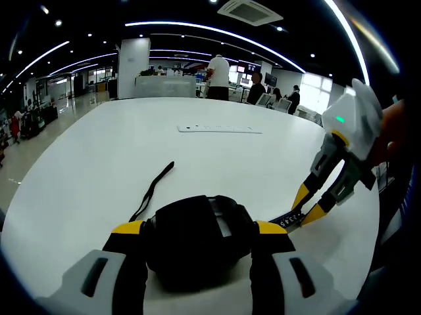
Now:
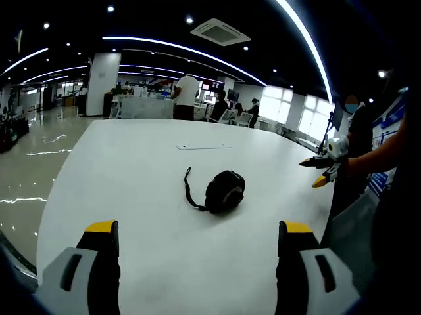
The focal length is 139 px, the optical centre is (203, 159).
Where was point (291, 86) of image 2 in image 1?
[330, 75]
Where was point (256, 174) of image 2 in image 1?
[291, 181]
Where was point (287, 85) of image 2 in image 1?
[325, 73]
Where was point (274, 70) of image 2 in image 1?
[312, 55]
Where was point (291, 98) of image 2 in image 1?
[330, 87]
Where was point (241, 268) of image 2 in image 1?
out of view
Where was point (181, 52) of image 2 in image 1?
[212, 35]
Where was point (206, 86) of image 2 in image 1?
[242, 69]
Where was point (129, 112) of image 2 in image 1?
[144, 91]
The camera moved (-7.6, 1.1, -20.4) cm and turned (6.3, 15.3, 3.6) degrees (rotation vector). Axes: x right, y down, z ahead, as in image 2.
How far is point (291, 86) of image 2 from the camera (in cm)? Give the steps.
Match in image 1: (330, 75)
Lens distortion: too large to triangulate
Depth by eye ≈ 464.6 cm
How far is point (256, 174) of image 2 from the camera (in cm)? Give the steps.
Match in image 1: (291, 181)
Lens distortion: too large to triangulate
Depth by eye ≈ 49.2 cm
